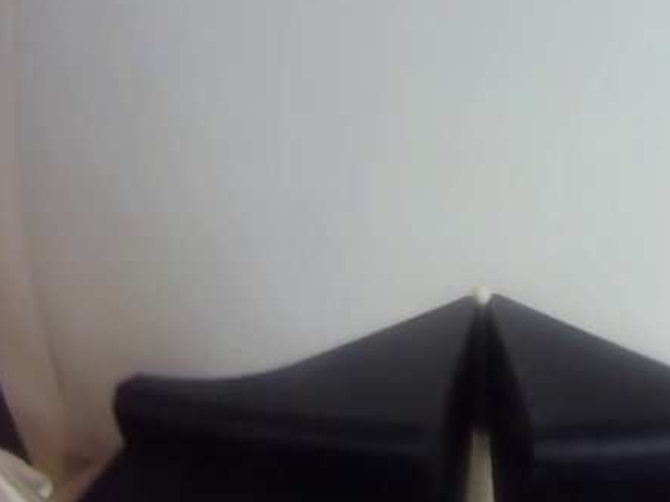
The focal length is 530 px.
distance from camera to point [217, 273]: 84.1 cm
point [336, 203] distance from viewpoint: 71.6 cm
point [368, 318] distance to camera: 73.7 cm
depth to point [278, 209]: 76.0 cm
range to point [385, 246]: 69.9 cm
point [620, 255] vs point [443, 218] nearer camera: point [620, 255]
